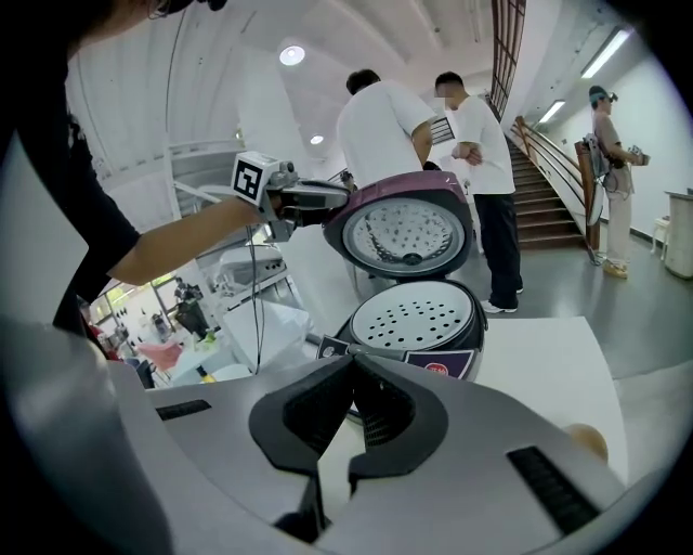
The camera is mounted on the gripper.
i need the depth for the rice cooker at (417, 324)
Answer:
12.3 inches.
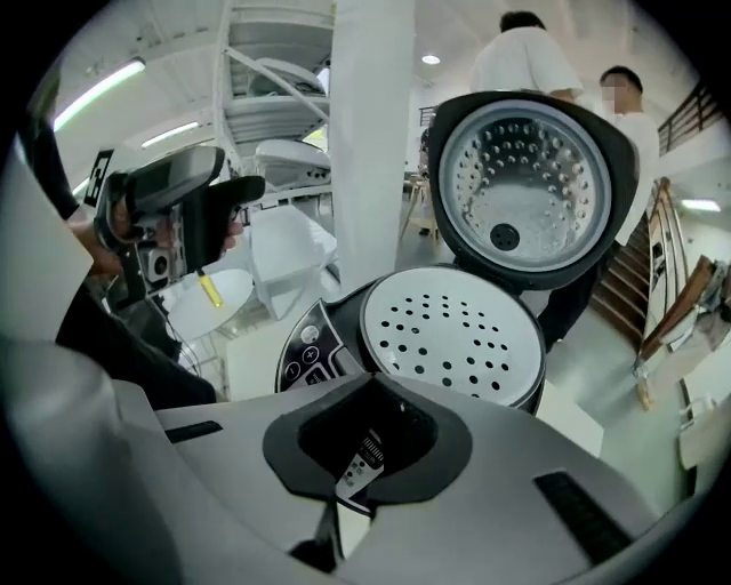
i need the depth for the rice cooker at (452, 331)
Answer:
9.2 inches.
